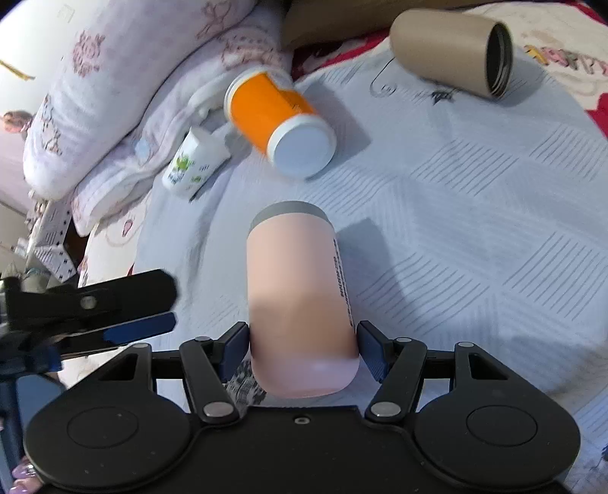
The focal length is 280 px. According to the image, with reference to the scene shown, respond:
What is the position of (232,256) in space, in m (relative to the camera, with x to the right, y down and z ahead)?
(-0.073, -0.008, 0.282)

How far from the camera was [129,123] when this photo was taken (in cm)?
38.7

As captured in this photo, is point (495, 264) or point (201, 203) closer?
point (495, 264)

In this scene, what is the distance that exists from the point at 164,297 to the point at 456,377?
0.369 ft

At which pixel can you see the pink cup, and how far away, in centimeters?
(300, 288), 13.1 centimeters

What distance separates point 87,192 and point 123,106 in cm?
25.6

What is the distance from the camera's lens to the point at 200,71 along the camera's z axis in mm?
313

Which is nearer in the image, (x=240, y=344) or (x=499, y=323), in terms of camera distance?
(x=240, y=344)

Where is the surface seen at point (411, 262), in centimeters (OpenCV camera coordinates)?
(7.4, -0.1, 18.6)

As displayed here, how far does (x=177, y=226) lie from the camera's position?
1.204ft

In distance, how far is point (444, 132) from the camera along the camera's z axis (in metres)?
0.20

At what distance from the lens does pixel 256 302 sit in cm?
13.6

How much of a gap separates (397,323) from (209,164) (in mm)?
290

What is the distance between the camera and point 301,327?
0.12 m

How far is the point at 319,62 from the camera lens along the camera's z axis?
0.38 m

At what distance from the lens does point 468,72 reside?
16.1 cm

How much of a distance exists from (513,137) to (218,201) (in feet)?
1.06

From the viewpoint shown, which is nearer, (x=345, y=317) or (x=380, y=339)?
(x=380, y=339)
